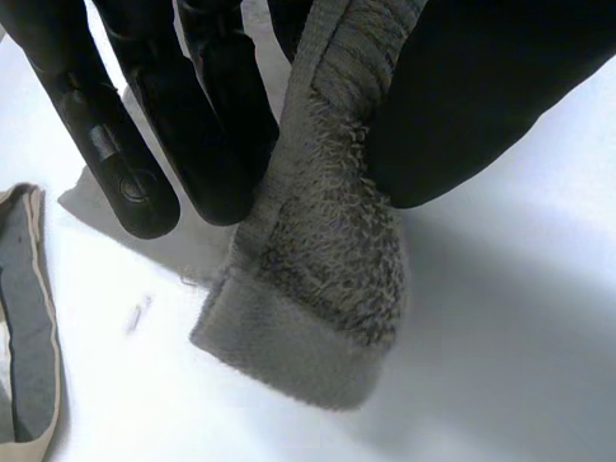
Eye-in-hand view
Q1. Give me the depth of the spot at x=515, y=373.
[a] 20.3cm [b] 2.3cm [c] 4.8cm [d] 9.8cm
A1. [a]

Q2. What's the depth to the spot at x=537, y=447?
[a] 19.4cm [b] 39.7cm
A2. [a]

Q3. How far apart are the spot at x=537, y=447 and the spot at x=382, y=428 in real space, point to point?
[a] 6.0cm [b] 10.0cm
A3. [a]

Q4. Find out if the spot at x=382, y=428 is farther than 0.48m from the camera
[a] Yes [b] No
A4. [b]

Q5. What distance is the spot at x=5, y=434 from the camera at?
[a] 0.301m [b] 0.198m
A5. [a]

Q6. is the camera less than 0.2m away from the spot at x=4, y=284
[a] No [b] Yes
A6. [a]

